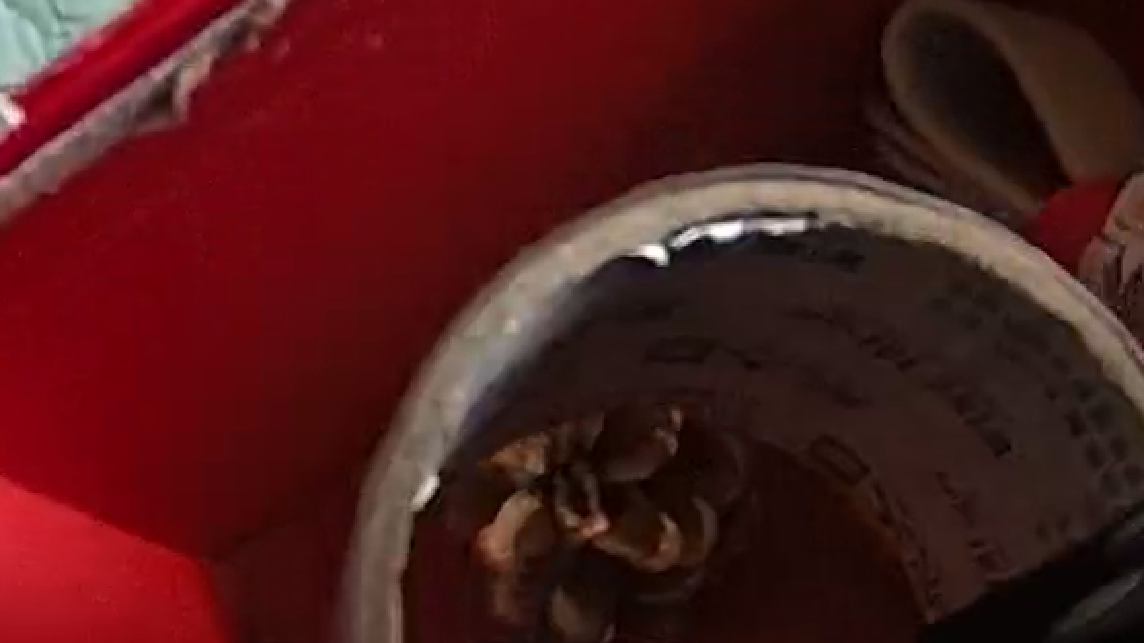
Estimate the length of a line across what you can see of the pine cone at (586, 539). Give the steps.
Actual size ≈ 4.3 cm
Endpoints: (486, 575), (747, 482)
Apparent size = √((747 - 486)² + (575 - 482)²) = 277 px
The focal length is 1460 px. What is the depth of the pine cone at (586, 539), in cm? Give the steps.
Depth = focal length · actual size / apparent size = 1460 · 4.3 / 277 = 22.7 cm
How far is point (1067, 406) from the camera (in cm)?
12.9
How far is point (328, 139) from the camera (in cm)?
18.8
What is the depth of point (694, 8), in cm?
20.2
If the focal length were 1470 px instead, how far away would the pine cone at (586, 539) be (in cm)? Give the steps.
Depth = focal length · actual size / apparent size = 1470 · 4.3 / 277 = 22.8 cm
